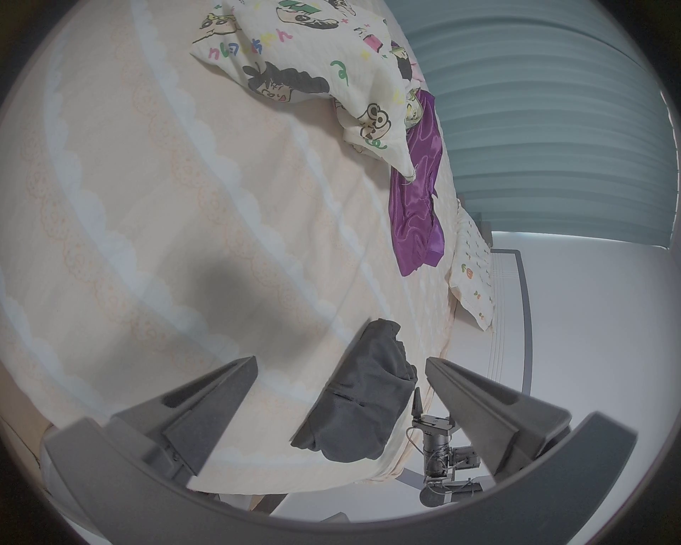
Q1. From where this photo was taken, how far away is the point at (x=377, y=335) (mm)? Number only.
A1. 208

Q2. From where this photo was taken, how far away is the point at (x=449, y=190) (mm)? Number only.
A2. 780

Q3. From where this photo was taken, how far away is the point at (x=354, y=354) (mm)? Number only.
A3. 194

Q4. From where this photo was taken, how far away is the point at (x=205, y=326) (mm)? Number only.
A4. 94

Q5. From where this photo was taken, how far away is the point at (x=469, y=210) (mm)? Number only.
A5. 1356

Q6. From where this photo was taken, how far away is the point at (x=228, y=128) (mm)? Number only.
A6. 92

